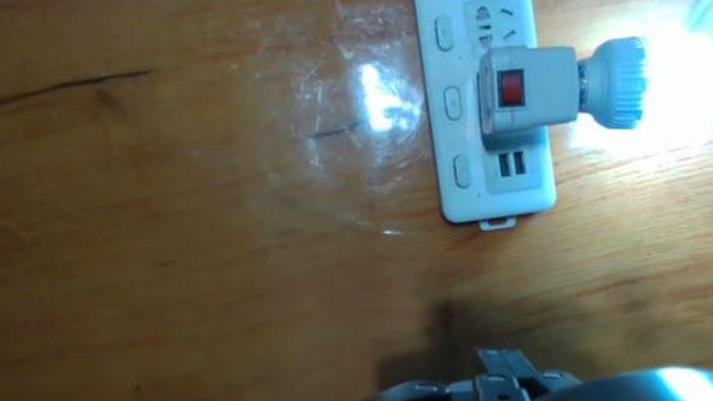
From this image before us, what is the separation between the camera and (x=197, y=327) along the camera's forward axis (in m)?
0.437

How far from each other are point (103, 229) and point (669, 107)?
1.254ft

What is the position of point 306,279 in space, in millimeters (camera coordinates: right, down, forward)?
(-33, 53, 432)

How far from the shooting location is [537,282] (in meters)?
0.421

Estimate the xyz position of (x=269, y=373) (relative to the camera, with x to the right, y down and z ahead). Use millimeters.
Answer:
(-58, 117, 435)

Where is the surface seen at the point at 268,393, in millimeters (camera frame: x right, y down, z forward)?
(-59, 130, 435)

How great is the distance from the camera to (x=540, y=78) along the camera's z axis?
327 millimetres

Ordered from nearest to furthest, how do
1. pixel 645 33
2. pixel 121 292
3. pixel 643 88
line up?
pixel 643 88, pixel 645 33, pixel 121 292

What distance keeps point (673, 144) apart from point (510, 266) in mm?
133

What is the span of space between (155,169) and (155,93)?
2.00 inches

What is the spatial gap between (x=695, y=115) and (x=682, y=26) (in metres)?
0.058

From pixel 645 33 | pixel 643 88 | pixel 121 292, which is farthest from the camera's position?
pixel 121 292

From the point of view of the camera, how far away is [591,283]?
1.373ft

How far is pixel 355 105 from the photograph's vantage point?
0.427 metres

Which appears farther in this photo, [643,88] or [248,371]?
[248,371]

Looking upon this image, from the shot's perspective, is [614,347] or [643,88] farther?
[614,347]

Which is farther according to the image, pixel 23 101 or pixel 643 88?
pixel 23 101

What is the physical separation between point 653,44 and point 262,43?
25.5 centimetres

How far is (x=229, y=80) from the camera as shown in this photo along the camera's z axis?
433mm

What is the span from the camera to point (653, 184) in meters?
0.414

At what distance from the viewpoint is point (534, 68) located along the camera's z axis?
1.072 ft

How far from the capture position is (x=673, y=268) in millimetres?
415

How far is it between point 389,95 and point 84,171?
0.685ft
